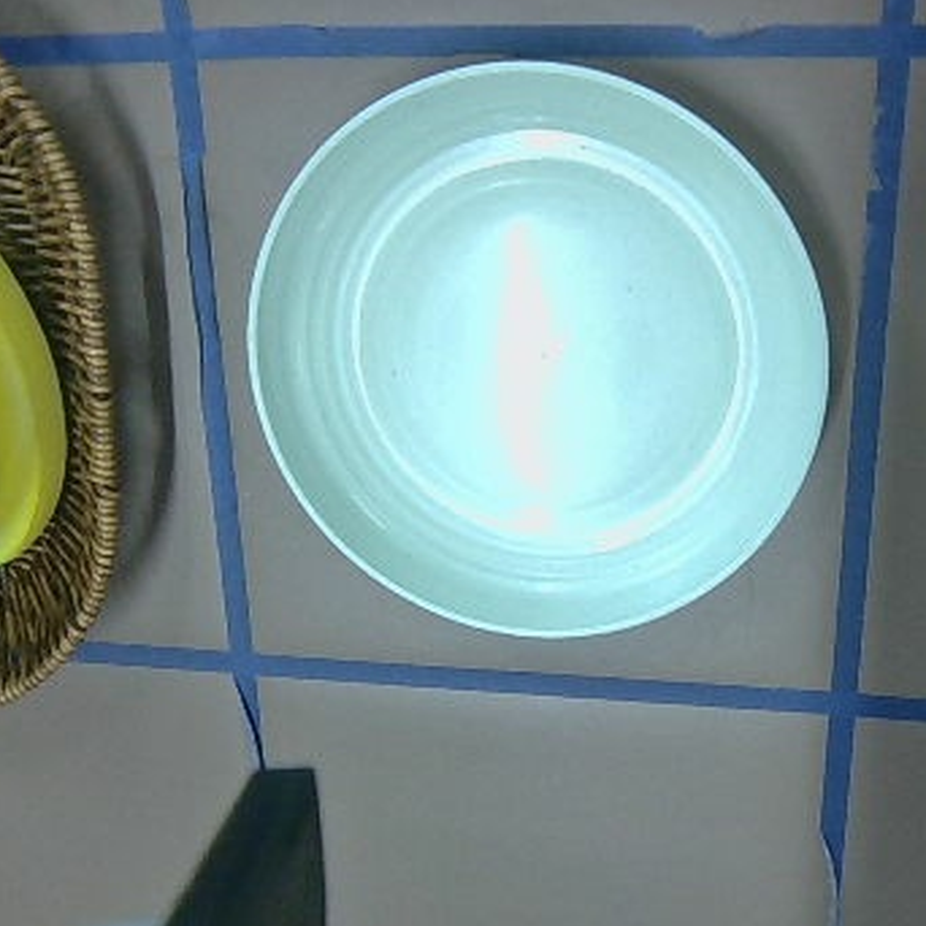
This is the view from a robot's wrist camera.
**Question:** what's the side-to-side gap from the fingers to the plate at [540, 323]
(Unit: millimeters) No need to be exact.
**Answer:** 40 millimetres left

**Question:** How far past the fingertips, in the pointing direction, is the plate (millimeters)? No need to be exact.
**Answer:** 290 millimetres

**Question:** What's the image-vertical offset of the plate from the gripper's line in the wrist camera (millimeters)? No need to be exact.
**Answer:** 37 millimetres up

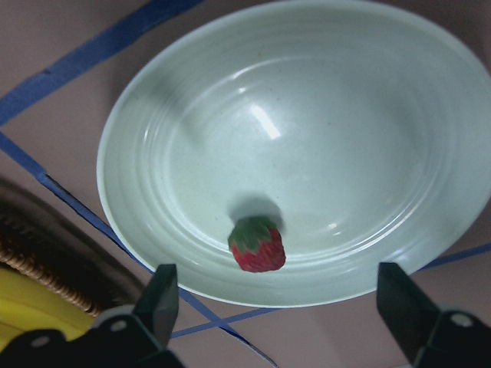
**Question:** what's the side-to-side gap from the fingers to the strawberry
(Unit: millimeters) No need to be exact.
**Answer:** 10 millimetres left

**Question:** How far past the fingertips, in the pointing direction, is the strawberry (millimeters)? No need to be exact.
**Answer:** 52 millimetres

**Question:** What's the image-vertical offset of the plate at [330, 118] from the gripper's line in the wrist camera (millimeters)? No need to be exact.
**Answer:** 66 millimetres up

